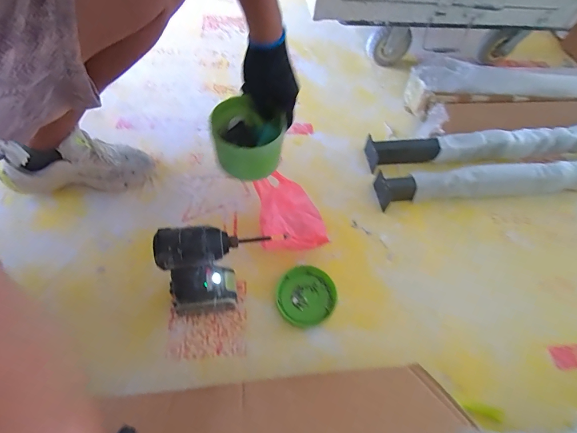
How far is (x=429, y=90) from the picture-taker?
919mm

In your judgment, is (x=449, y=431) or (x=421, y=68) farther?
(x=421, y=68)

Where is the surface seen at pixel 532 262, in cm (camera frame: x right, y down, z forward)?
(55.3, 10.4, 76.6)

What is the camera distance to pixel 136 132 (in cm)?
85.3

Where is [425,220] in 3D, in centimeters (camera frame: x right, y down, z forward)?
(32.2, 1.0, 79.6)

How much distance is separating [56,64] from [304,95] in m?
0.659

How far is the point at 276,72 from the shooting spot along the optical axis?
1.628ft

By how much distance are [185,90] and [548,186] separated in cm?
97.8

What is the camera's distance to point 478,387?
23.68 inches

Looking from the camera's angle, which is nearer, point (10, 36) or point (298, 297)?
point (10, 36)

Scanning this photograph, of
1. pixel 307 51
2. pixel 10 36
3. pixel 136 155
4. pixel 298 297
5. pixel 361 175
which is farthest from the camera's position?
pixel 307 51

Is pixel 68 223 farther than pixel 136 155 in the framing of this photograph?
No

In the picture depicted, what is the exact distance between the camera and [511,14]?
84.6cm

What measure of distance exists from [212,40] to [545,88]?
98.0cm

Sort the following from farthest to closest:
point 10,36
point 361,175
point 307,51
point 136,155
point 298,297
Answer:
point 307,51 → point 361,175 → point 136,155 → point 298,297 → point 10,36

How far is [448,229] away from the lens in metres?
0.788

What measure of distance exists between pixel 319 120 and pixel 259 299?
0.536 metres

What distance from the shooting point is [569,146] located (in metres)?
0.875

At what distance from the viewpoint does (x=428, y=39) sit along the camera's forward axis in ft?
3.592

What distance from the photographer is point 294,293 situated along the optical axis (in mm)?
672

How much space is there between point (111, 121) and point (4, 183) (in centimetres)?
27.3

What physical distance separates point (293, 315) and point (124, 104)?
69.0cm

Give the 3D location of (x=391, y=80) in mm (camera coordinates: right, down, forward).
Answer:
(321, -423, 1054)
